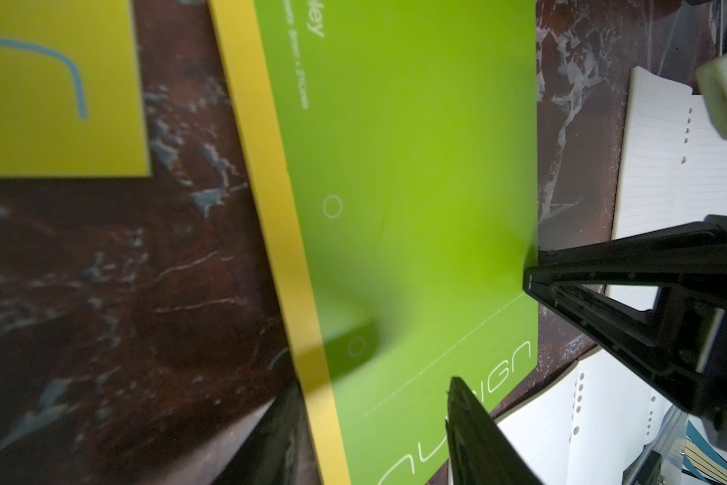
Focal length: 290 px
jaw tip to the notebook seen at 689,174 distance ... 0.431 m.
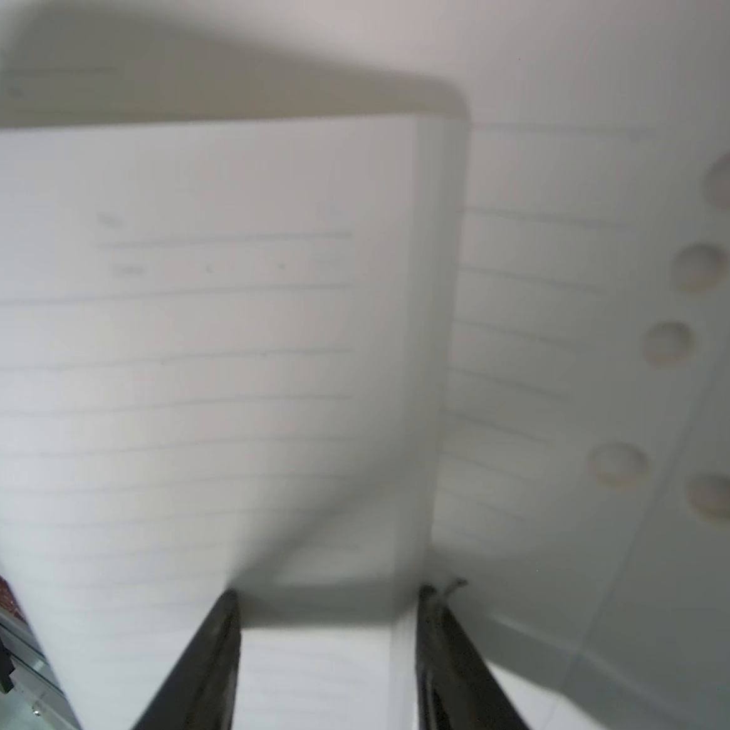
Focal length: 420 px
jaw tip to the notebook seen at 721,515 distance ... 0.073 m.
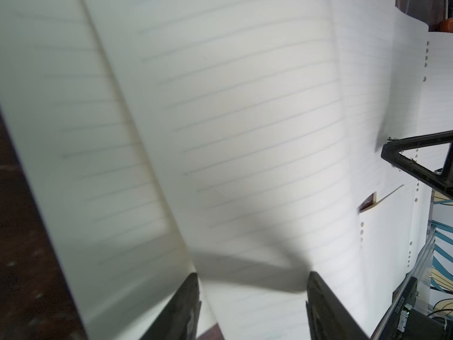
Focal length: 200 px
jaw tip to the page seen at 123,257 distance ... 0.059 m.
